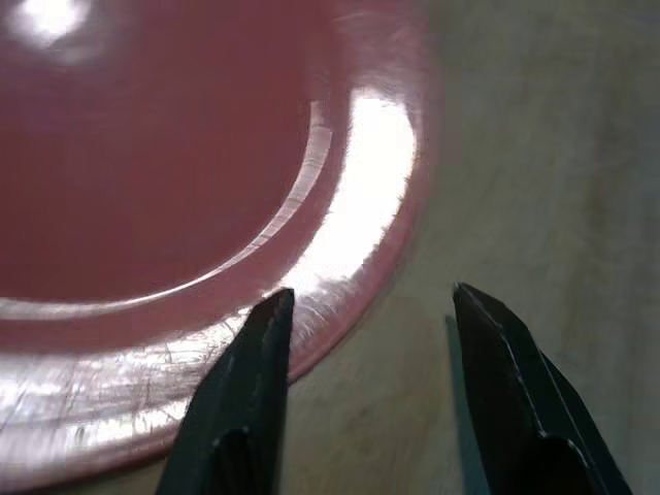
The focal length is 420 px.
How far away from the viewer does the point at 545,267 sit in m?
0.13

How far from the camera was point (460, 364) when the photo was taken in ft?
0.38

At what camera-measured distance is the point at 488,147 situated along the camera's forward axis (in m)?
0.15

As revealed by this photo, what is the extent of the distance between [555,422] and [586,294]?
8.1 cm

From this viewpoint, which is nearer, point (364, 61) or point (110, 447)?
point (110, 447)

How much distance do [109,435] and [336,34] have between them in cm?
13.4

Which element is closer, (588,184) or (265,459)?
(265,459)

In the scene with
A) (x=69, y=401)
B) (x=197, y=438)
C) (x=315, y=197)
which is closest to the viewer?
(x=197, y=438)

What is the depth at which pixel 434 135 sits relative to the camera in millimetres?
141

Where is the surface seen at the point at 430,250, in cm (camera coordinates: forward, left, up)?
(12.7, -2.9, 0.0)

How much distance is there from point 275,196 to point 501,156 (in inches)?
3.23

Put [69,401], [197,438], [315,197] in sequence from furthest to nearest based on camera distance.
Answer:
[315,197]
[69,401]
[197,438]

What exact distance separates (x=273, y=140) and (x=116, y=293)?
6.3 centimetres

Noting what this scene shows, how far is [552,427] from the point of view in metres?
0.07

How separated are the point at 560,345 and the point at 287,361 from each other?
0.09 m

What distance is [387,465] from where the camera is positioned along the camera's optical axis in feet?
0.34

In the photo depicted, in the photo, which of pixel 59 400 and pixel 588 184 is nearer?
pixel 59 400

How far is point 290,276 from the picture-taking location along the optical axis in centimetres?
11.1

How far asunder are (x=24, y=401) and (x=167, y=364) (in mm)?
28

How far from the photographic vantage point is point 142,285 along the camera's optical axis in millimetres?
105

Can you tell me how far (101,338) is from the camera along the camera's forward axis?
9.8cm

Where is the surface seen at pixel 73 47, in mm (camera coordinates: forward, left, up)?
(123, 77, 61)

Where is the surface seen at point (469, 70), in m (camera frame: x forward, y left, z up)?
(0.157, -0.051, 0.069)
